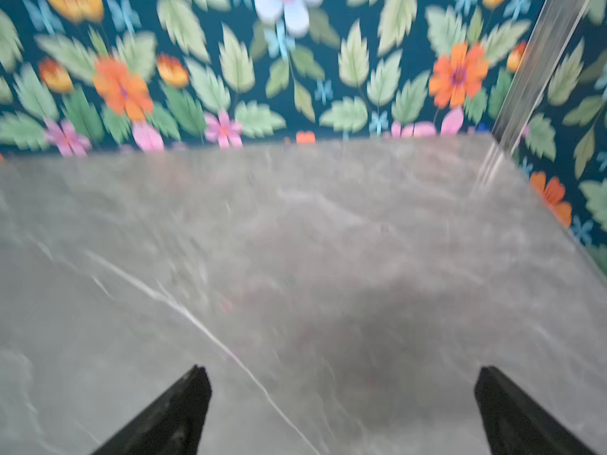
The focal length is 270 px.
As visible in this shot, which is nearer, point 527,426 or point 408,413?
point 527,426

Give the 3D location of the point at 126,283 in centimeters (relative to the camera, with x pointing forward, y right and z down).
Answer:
(31.7, -18.2, 5.5)

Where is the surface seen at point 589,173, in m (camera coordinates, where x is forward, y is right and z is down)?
(0.302, 0.362, -0.064)

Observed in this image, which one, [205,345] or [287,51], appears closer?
[205,345]

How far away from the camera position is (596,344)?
0.208 meters

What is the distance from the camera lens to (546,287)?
0.245m

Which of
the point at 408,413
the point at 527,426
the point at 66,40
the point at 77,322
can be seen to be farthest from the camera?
the point at 66,40

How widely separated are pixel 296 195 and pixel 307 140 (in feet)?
0.456

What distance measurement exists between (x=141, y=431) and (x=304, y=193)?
0.317 metres

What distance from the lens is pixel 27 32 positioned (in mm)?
391

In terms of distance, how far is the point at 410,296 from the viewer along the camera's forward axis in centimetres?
26.2

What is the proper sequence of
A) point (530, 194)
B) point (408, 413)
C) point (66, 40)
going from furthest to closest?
point (66, 40)
point (530, 194)
point (408, 413)

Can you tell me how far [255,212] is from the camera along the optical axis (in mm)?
361

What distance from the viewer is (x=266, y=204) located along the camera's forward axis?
0.368 m

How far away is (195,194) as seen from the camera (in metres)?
0.398

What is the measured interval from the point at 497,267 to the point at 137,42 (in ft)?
1.681

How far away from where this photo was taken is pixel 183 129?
467mm

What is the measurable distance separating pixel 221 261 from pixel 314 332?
0.131 meters

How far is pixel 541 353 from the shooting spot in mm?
212

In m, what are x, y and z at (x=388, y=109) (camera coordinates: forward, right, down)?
(0.429, 0.140, -0.180)

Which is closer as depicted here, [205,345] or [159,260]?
[205,345]

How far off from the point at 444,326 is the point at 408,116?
1.071 feet

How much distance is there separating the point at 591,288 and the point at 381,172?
0.852 feet
